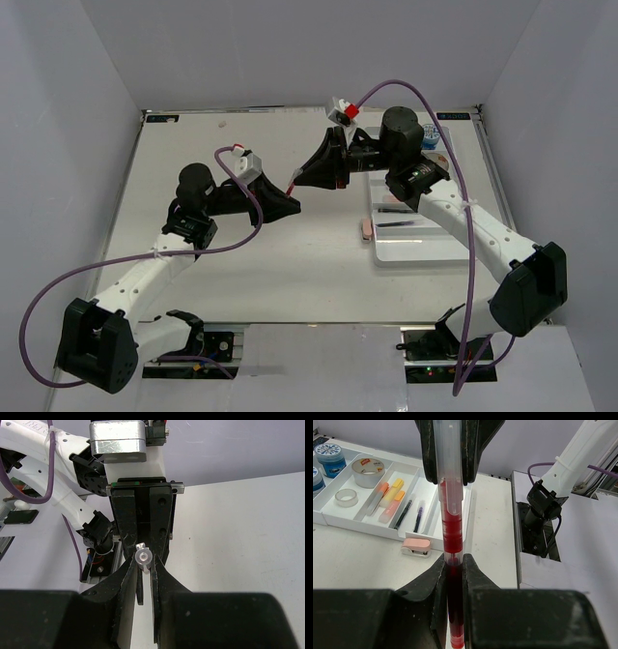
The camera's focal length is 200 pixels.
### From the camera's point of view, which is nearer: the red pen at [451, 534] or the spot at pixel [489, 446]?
red pen at [451, 534]

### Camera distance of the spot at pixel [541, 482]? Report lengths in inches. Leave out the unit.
18.8

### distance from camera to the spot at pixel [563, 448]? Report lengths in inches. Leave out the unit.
27.1

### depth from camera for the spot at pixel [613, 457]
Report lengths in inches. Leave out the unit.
25.7

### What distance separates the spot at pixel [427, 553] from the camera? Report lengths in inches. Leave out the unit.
17.6

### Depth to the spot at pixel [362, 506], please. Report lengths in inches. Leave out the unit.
18.2

